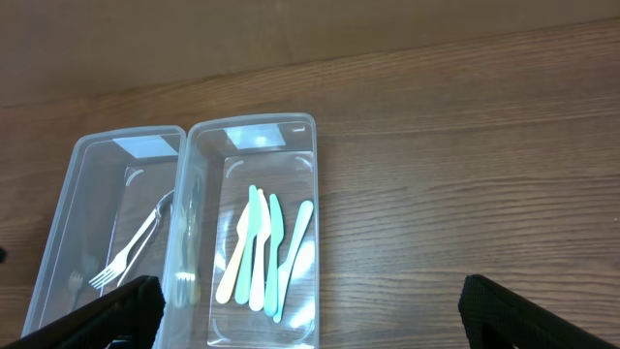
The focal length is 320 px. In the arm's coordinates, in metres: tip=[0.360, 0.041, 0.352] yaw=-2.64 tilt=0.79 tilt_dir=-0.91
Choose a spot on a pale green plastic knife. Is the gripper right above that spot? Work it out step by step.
Pale green plastic knife: pixel (244, 279)
Going straight down, the gripper lands at: (349, 289)
Gap right in the picture ~ -0.150 m
Gap up in the picture ~ 0.012 m
Picture right, in the arm's axes = (cos(yaw), sin(yaw)) = (cos(-2.64), sin(-2.64)) = (-0.877, -0.481)
Picture up, in the arm's axes = (-sin(yaw), cos(yaw)) = (0.481, -0.877)
Move = gap right * picture right + gap up * picture up = -0.150 * (-0.877, -0.481) + 0.012 * (0.481, -0.877) = (0.137, 0.062) m
New position = tip + move = (0.360, 0.041) + (0.137, 0.062) = (0.497, 0.103) m
Length of the move = sqrt(0.137**2 + 0.062**2) = 0.150 m
Lined up (within 0.02 m)? 0.150 >= 0.02, so no
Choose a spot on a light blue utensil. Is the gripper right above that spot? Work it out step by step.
Light blue utensil: pixel (306, 207)
Going straight down, the gripper lands at: (349, 289)
Gap right in the picture ~ -0.060 m
Gap up in the picture ~ 0.115 m
Picture right, in the arm's axes = (cos(yaw), sin(yaw)) = (cos(-2.64), sin(-2.64)) = (-0.877, -0.481)
Picture up, in the arm's axes = (-sin(yaw), cos(yaw)) = (0.481, -0.877)
Move = gap right * picture right + gap up * picture up = -0.060 * (-0.877, -0.481) + 0.115 * (0.481, -0.877) = (0.108, -0.072) m
New position = tip + move = (0.360, 0.041) + (0.108, -0.072) = (0.468, -0.031) m
Length of the move = sqrt(0.108**2 + (-0.072)**2) = 0.130 m
Lined up (within 0.02 m)? 0.130 >= 0.02, so no
